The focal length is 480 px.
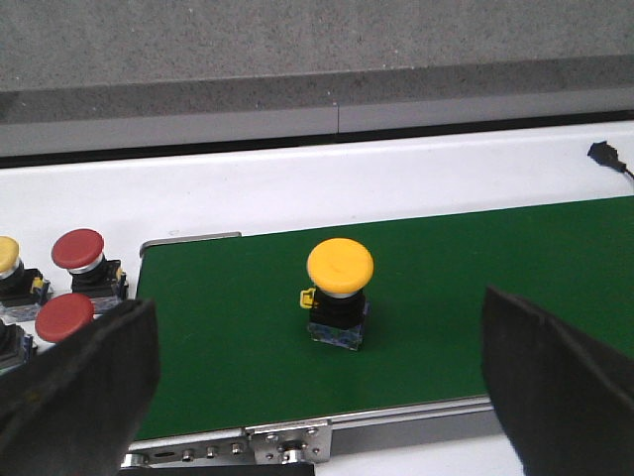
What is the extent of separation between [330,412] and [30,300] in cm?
26.5

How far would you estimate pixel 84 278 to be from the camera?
0.38 metres

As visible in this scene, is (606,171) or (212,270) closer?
(212,270)

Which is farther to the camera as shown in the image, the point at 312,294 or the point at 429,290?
the point at 429,290

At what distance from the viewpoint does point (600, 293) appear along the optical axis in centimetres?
34.7

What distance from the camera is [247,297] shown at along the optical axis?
1.145ft

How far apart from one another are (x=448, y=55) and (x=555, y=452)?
0.49 metres

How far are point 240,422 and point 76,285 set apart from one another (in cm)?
19.1

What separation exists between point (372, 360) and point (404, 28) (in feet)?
1.29

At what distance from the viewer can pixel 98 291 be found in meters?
0.40

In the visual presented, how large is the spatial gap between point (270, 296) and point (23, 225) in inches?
11.80

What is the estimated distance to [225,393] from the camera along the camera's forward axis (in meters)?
0.30

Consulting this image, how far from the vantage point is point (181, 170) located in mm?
542

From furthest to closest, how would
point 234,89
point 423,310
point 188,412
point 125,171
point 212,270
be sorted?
point 125,171
point 234,89
point 212,270
point 423,310
point 188,412

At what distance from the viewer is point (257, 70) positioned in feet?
1.64

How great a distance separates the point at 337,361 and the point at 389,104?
321 millimetres

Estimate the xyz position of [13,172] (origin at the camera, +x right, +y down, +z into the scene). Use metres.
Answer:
(-0.337, -0.049, 0.543)

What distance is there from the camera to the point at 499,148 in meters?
0.56

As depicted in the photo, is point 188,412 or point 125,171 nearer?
point 188,412

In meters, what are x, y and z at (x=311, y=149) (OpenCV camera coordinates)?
(-0.007, -0.078, 0.565)

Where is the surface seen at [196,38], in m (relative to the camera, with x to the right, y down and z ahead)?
(-0.136, -0.198, 0.546)

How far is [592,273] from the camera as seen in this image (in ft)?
1.17

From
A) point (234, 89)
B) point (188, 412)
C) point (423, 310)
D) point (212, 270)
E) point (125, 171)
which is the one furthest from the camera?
point (125, 171)
